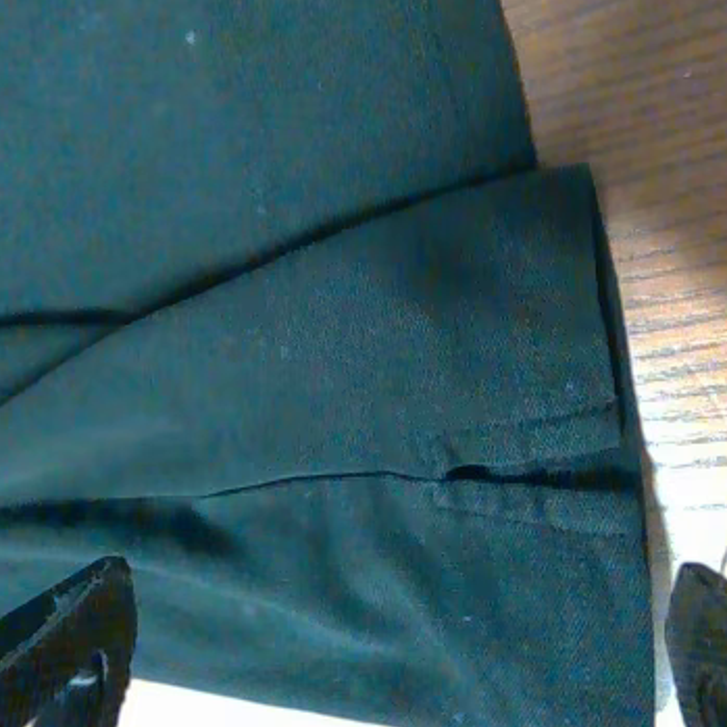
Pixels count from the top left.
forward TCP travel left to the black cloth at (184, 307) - 4.2 inches.
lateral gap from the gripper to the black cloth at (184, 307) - Left: 2.4 inches.
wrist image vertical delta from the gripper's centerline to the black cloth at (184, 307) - Up: 0.3 inches.
